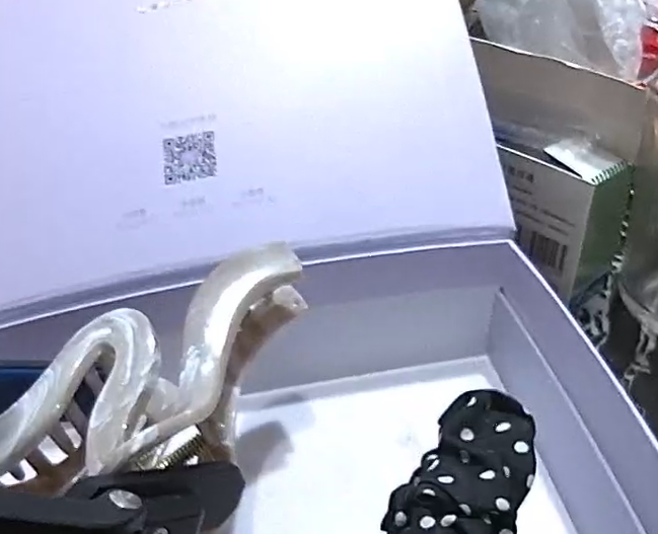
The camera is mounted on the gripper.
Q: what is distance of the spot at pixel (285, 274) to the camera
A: roughly 18.1 centimetres
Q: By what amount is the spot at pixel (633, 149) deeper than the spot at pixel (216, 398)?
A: roughly 9.1 centimetres
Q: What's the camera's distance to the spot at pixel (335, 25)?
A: roughly 24.1 centimetres
